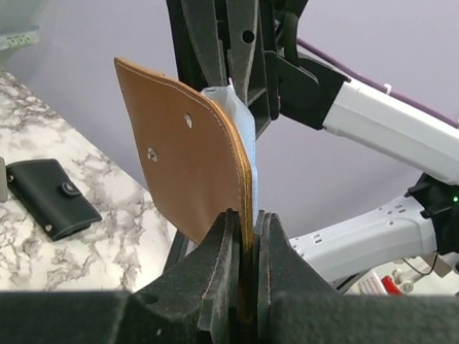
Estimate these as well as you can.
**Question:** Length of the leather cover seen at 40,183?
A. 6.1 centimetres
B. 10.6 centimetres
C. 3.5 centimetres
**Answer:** B

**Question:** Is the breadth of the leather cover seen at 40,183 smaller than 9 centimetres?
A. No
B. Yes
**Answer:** B

